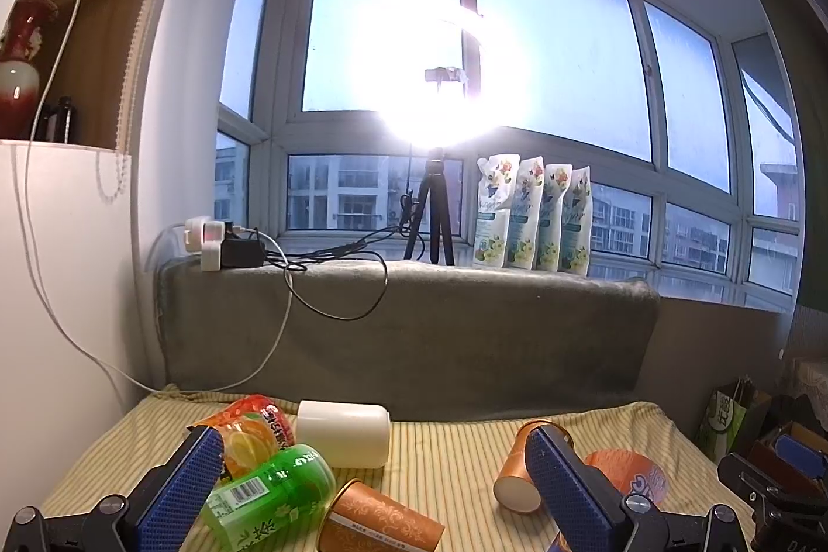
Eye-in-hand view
[request] Should someone behind the camera, looking the same way, grab the red-orange cup seen at (258, 431) with their left or right hand to avoid reaching across their body?
(A) right (B) left
[reply] (B)
[request] Which side edge, right or left, would the red-orange cup seen at (258, 431) leave the frame through if it took the longest horizontal path out?
(A) left (B) right
[reply] (B)
[request] If a level laser beam moves downward across the image from its top, which of the red-orange cup seen at (258, 431) or the orange patterned cup seen at (381, 531) does it cross first?
(A) the red-orange cup (B) the orange patterned cup
[reply] (A)
